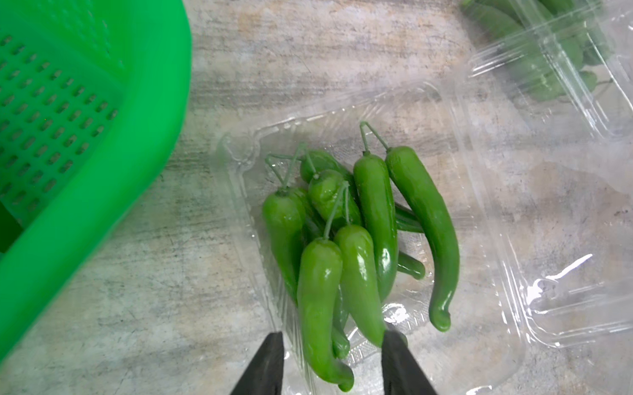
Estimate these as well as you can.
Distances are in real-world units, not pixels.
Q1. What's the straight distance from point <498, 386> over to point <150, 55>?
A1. 29.1 centimeters

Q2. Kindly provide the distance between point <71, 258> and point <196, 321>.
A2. 10.8 centimeters

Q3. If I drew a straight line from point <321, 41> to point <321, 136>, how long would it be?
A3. 6.5 centimeters

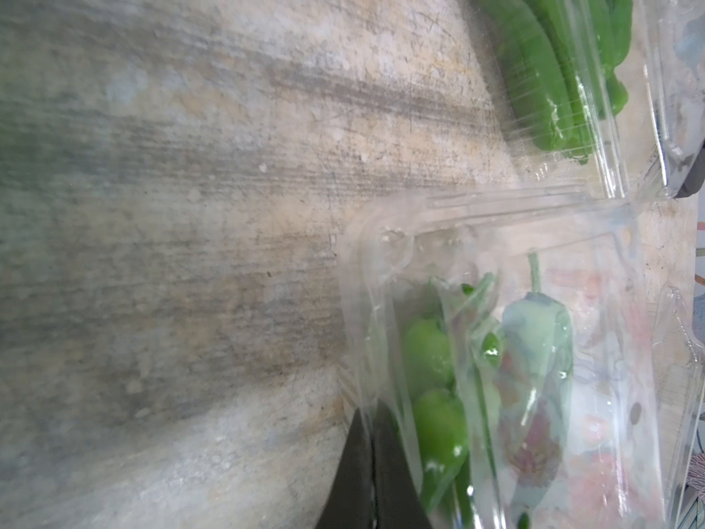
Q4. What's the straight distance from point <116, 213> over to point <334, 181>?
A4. 7.5 centimeters

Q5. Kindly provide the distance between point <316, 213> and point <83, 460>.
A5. 10.6 centimeters

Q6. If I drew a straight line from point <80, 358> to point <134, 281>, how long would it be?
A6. 2.5 centimeters

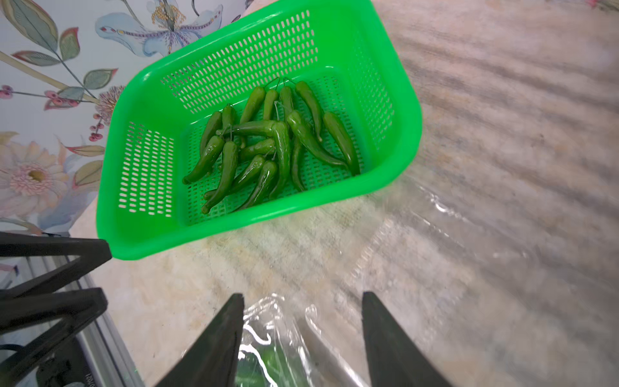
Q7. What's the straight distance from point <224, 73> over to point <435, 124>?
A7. 30.8 centimeters

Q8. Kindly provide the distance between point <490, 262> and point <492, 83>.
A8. 21.4 centimeters

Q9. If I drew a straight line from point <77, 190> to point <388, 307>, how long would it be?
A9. 60.1 centimeters

